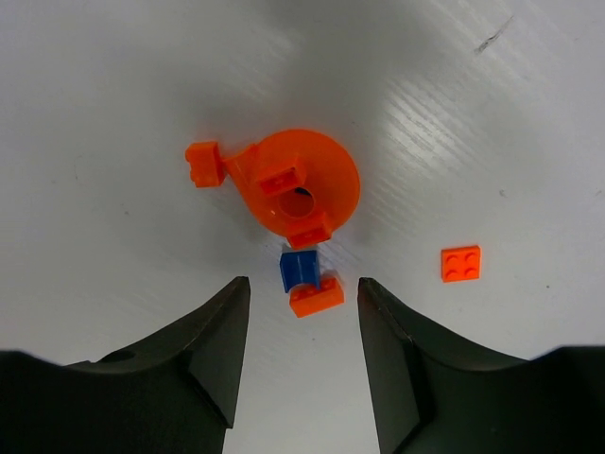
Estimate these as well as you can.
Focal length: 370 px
The straight-line distance between the gripper tips and the flat orange four-stud plate at (460, 264) is 71 mm.
Relative to the jaws, the side-to-side position of the round orange disc at (333, 165) is 12 mm right.
The estimated depth of the blue brick at (300, 270) from the camera is 166 mm.
Measured sideways from the fingers, the position of the orange brick at (317, 296) is 6 mm right.
The approach-axis offset between the TCP and the orange brick at (317, 296) is 7 mm.
